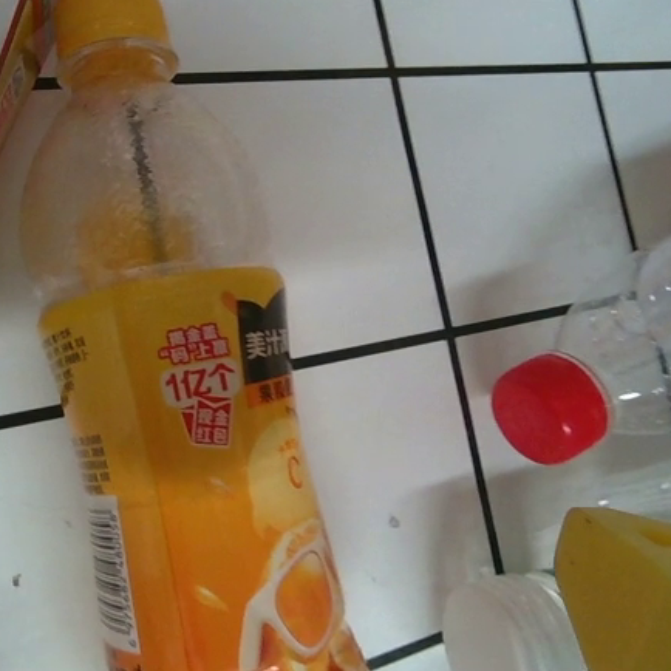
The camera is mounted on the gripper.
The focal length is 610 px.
1. Lateral shift needed to align the end effector with the yellow cap, in centimeters? Just the number. Positive means right.
-3.9
2. By how much, and which way, is the bottle seen at (146, 246) off to the side of the gripper, in centimeters? Just the number. Use signs: + is right.
-2.6
3. Give me the side offset to the orange-and-yellow label seen at (218, 588), measured from the fingertips. I need it in centimeters. Just the number. Use signs: + is right.
-0.9
